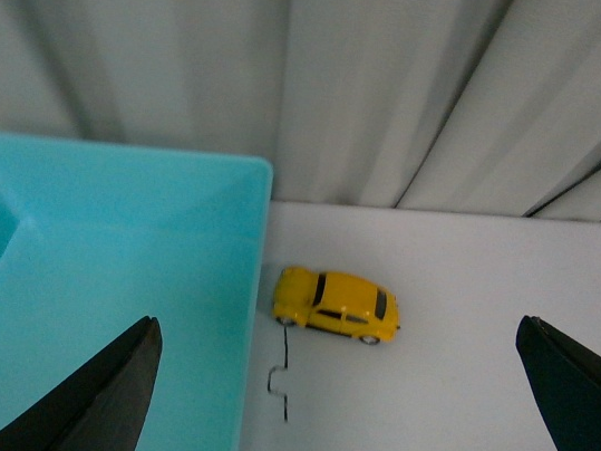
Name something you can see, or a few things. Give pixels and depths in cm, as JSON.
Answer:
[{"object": "teal bin", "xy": [254, 186], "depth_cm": 35.4}, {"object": "beetle toy", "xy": [337, 305], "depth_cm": 34.5}]

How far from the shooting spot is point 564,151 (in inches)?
14.21

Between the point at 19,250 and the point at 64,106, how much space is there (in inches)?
5.62

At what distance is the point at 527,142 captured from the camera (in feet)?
1.157

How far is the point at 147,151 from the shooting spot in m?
0.331

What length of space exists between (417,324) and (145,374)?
1.083 ft

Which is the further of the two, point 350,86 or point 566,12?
point 350,86

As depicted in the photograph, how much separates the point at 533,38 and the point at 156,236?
0.331 meters

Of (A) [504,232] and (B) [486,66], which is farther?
(A) [504,232]

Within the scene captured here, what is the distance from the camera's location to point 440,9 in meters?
0.261

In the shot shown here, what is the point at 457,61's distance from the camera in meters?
0.302

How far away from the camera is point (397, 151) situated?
1.234 feet

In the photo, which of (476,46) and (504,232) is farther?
(504,232)

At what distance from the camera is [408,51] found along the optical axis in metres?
0.286

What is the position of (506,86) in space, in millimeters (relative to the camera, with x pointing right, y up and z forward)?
(139, 94, 302)

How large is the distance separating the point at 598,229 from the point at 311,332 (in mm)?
328

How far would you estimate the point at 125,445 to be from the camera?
83mm

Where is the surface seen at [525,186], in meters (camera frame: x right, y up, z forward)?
(0.207, 0.035, 0.410)
